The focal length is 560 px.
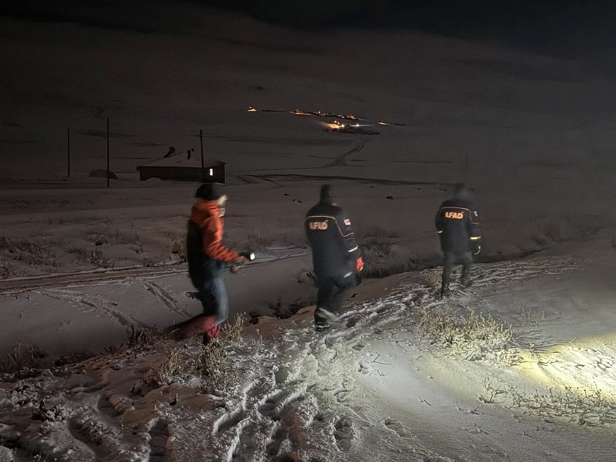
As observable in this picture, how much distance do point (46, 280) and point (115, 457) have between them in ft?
29.2

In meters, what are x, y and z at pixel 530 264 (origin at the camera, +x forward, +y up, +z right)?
(13.23, -0.79, 5.14)

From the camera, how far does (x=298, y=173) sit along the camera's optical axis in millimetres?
55603

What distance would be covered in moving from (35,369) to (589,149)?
75082 millimetres

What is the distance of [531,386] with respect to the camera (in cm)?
583

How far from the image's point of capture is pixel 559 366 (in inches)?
257

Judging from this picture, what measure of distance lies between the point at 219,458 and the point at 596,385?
161 inches

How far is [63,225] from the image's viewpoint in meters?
18.4

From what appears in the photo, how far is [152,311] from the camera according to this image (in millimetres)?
10135

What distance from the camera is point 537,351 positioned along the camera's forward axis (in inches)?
280

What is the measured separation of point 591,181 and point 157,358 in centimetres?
4780

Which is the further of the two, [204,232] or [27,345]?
[27,345]

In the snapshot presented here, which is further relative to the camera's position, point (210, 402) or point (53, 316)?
point (53, 316)

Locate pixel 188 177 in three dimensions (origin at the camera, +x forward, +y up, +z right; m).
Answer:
(42.95, 4.12, -9.23)

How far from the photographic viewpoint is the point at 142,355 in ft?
21.8

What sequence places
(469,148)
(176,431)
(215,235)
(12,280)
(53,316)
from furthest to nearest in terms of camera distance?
(469,148) > (12,280) > (53,316) > (215,235) > (176,431)

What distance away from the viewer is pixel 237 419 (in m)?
4.77

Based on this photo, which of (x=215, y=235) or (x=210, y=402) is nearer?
(x=210, y=402)

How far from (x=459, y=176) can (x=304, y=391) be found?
56.4 meters

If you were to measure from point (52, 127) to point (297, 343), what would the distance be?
78.0 metres

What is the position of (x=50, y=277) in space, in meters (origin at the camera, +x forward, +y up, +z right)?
(12.13, -1.02, -5.67)

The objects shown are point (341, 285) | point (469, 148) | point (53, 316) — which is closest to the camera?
point (341, 285)

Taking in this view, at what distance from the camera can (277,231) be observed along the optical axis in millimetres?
20488
